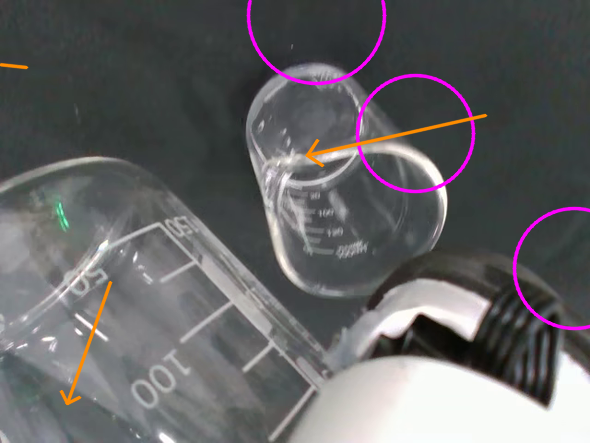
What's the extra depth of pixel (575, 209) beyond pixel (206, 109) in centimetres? 8.3 cm.
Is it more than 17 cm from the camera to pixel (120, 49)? Yes.
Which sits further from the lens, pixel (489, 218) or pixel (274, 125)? Pixel (489, 218).
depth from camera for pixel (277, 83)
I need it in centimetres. 27.9 cm.
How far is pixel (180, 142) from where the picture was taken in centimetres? 28.7 cm.
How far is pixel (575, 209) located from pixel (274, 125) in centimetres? 21.1 cm.
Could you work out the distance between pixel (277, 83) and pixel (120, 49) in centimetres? 7.4 cm.
